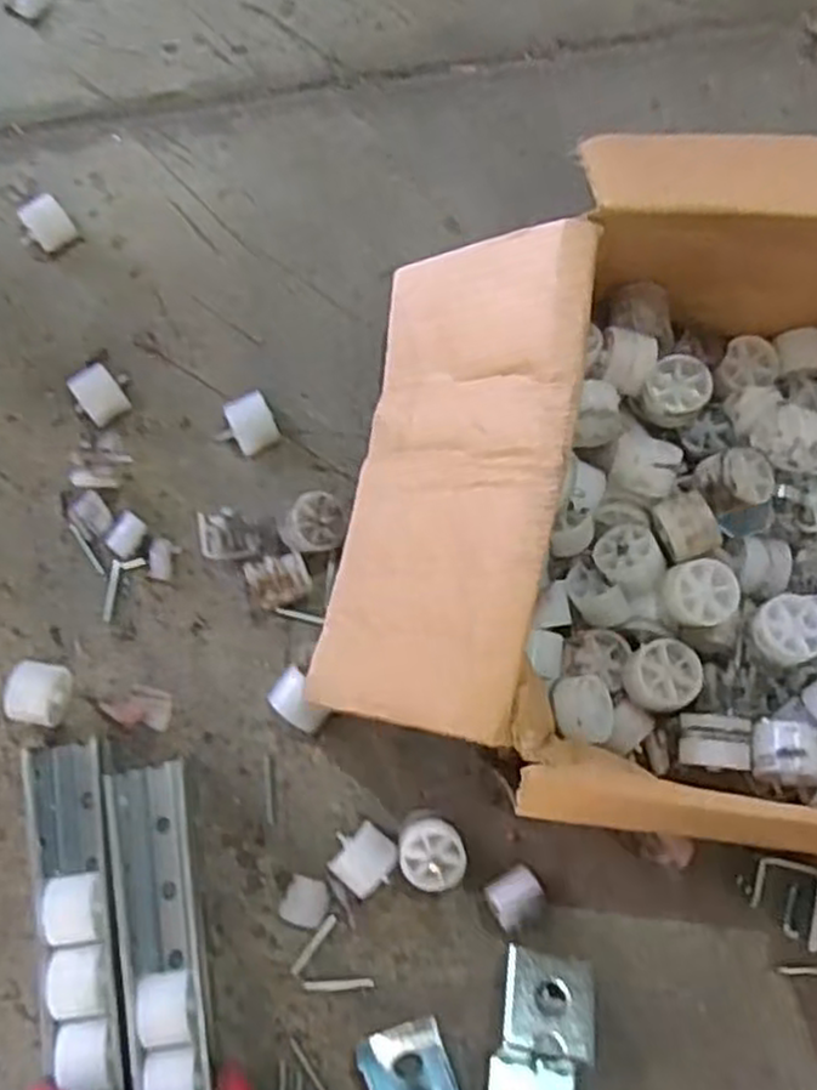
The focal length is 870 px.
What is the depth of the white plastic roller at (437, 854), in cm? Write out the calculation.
Edge pixels: (432, 815), (432, 893)
True span: about 4.3 cm
Span in pixels = 893 - 815 = 78 px
Depth = focal length * true span / span in pixels = 870 * 4.3 / 78 = 48.0 cm
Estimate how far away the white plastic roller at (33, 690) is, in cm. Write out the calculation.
Edge pixels: (2, 693), (72, 693)
True span: about 4.1 cm
Span in pixels = 72 - 2 = 70 px
Depth = focal length * true span / span in pixels = 870 * 4.1 / 70 = 51.0 cm
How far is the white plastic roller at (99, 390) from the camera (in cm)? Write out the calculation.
Edge pixels: (82, 368), (115, 420)
True span: about 3.9 cm
Span in pixels = sqrt((115 - 82)^2 + (420 - 368)^2) = 62 px
Depth = focal length * true span / span in pixels = 870 * 3.9 / 62 = 54.7 cm
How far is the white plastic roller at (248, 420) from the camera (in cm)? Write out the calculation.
Edge pixels: (239, 397), (264, 451)
True span: about 3.7 cm
Span in pixels = sqrt((264 - 239)^2 + (451 - 397)^2) = 60 px
Depth = focal length * true span / span in pixels = 870 * 3.7 / 60 = 53.6 cm
